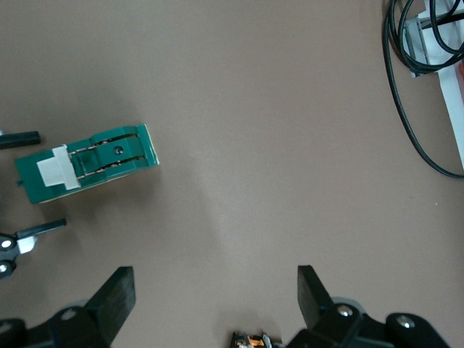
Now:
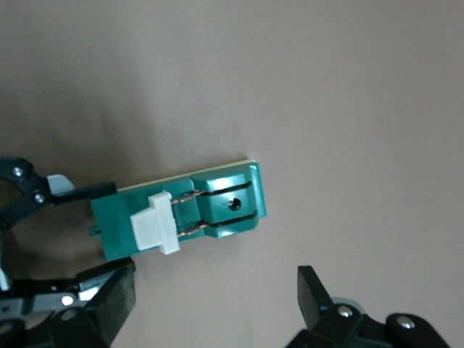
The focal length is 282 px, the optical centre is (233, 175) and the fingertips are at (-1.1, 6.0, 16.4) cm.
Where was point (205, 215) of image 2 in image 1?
[99, 161]
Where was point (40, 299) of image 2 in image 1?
out of view
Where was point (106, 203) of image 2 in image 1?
[26, 160]
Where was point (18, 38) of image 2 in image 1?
out of view
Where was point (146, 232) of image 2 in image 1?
[50, 173]
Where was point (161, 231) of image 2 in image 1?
[62, 173]
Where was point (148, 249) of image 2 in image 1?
[54, 186]
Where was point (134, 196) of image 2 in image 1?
[46, 153]
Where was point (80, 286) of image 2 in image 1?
[17, 234]
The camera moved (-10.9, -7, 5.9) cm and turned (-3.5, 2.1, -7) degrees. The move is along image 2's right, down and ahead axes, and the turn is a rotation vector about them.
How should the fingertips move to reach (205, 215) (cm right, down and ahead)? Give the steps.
Same point in image 1: (99, 161)
Lens distortion: small
Without the rotation = (99, 161) rotated by (3.5, -2.1, 7) degrees = (89, 126)
Parallax in x = 89 - 205 = -116 px
Pixels from centre = 89 - 233 = -144 px
Depth = (focal length * move right - pixels from centre * move ahead) / parallax = (282 * (-10.9) - (-144) * 5.9) / (-116) = (-3073.8 - (-849.6)) / (-116) = -2224.2 / (-116) = 19.2 cm
Right of the camera = (x - centre x) * depth / focal length = (205 - 233) * 19.2 / 282 = -1.9 cm
Down from the camera = (y - centre y) * depth / focal length = (215 - 175) * 19.2 / 282 = 2.7 cm
From the fingertips = (right, down, depth) - fingertips = (-1.9, 2.7, 19.2) - (-1.1, 6.0, 16.4) = (-0.8, -3.3, 2.8) cm
Would closing now pinch that exact spot? no
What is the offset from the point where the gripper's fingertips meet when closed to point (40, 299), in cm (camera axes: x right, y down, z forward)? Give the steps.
Same point in image 1: out of view, so can't triangulate
Depth: about 17.5 cm
Right of the camera: about -12.2 cm
Down from the camera: about 7.8 cm
From the fingertips = (right, down, depth) - fingertips = (-12.2, 7.8, 17.5) - (-1.1, 6.0, 16.4) = (-11.1, 1.8, 1.1) cm
Would closing now pinch that exact spot? no
